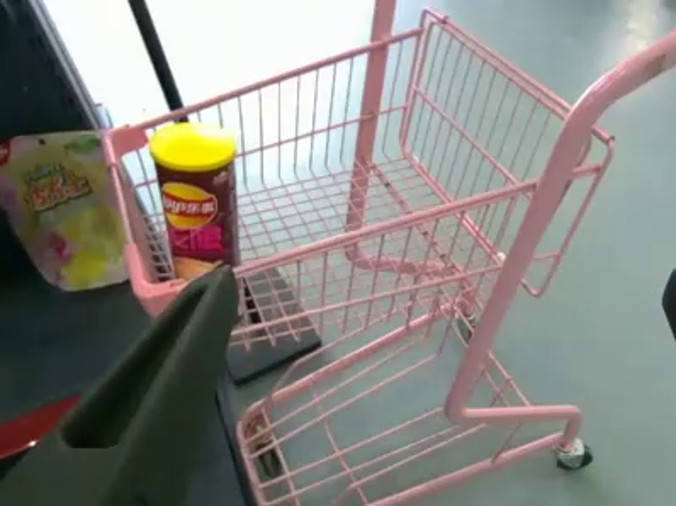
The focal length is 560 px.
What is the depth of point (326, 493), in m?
1.07
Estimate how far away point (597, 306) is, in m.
1.45
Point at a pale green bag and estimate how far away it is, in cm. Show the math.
Position in the image: (58, 202)
Endpoints: (30, 134), (68, 291)
Span in pixels = √((68 − 30)² + (291 − 134)²) = 162 px
Actual span ≈ 20.1 cm
Depth = focal length × actual span ÷ span in pixels = 560 × 20.1 ÷ 162 = 69.5 cm
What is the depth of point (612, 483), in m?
1.14
